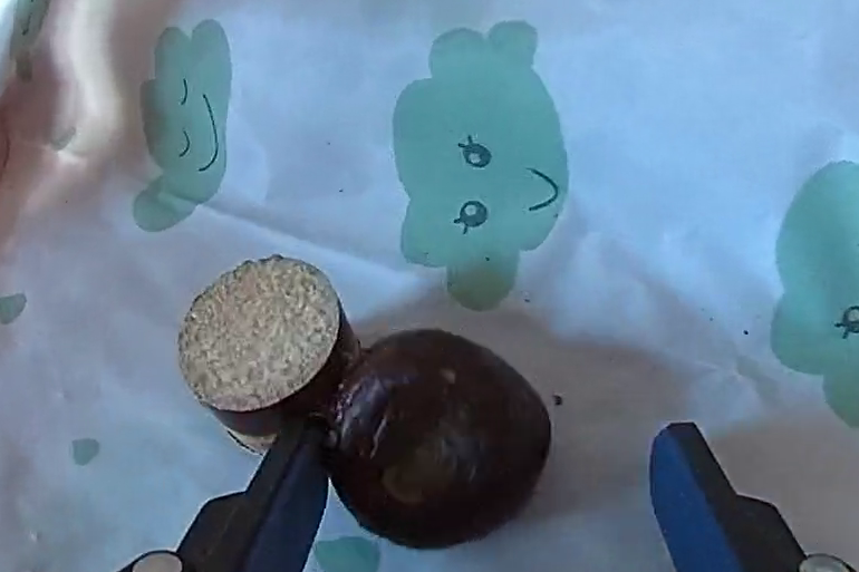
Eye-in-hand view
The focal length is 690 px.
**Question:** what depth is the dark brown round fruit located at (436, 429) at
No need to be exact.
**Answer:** 11 centimetres

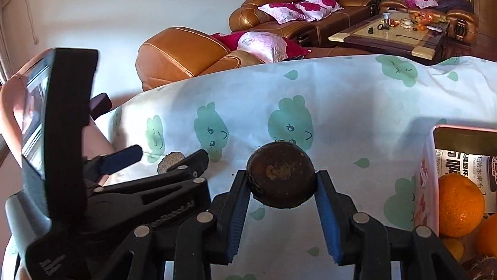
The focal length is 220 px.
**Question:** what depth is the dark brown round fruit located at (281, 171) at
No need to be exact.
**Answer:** 11 centimetres

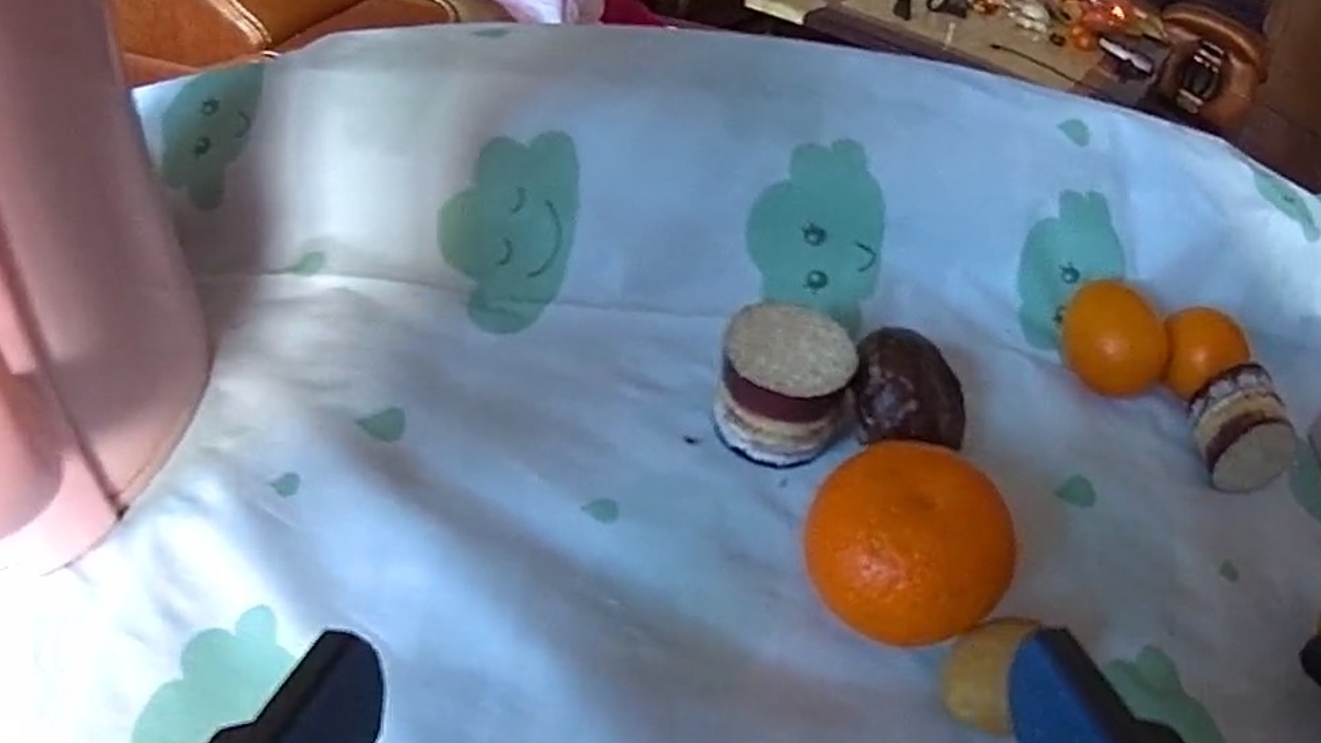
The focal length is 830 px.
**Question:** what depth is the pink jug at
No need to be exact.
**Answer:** 13 centimetres

